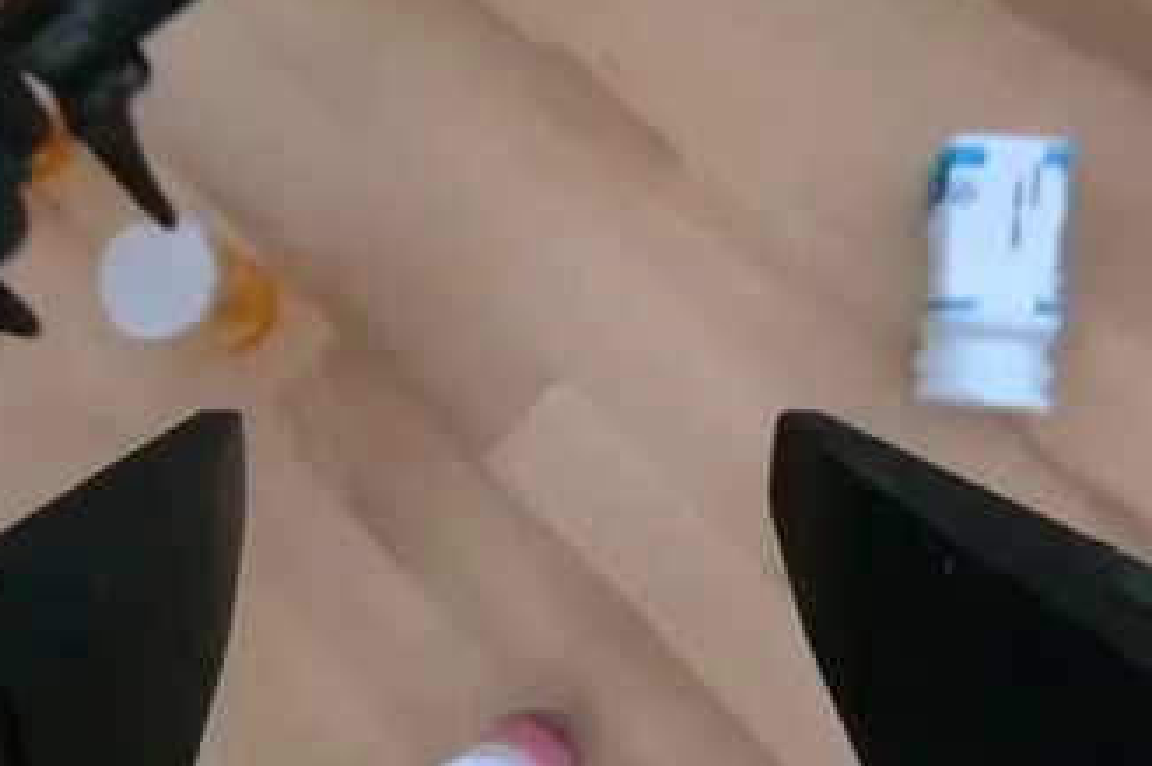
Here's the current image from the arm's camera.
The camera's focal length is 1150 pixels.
Trimming a strip off just one side edge, which side, left or right, would you crop to cut out the white bottle at pixel (1003,169) but keep the white round cap at pixel (155,271)? Return JSON.
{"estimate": "right"}
A speaker who always confuses left and right asks for 'the left one' of the white round cap at pixel (155,271) and the white bottle at pixel (1003,169) in this picture. Which do they actually want, the white round cap at pixel (155,271) or the white bottle at pixel (1003,169)? Return JSON.
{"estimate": "the white bottle"}
